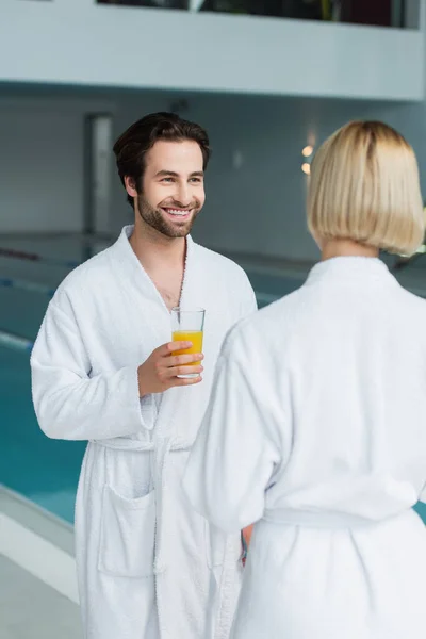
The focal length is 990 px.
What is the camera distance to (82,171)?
23375 millimetres

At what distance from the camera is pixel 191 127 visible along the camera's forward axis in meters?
2.02

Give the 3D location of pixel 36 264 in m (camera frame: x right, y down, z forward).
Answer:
(-2.46, -0.76, 13.79)

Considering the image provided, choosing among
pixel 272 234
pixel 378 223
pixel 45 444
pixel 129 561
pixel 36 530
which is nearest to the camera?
pixel 378 223

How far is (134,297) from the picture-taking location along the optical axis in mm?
2062

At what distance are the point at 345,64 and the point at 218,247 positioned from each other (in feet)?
18.5

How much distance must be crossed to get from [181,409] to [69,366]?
24 centimetres

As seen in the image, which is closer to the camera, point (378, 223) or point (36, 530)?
point (378, 223)

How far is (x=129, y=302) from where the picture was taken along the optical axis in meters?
2.06

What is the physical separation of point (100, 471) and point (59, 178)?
21.6 meters

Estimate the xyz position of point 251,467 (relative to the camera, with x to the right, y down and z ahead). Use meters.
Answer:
(0.05, 0.20, 1.35)

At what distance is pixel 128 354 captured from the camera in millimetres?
2043

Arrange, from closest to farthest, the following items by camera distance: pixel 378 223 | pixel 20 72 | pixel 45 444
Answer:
pixel 378 223, pixel 45 444, pixel 20 72

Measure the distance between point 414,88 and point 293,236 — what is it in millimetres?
3350

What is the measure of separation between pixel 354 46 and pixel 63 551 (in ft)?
32.4

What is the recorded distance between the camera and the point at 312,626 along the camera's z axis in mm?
1379

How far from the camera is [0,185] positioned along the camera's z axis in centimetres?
2228

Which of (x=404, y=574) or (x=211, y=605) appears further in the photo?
(x=211, y=605)

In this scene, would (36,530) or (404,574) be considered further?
(36,530)

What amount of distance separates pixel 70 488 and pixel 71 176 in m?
19.3

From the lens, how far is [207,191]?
1769 cm

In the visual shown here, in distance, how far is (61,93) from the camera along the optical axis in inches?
772

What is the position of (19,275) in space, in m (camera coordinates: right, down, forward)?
(-2.44, -0.56, 12.50)
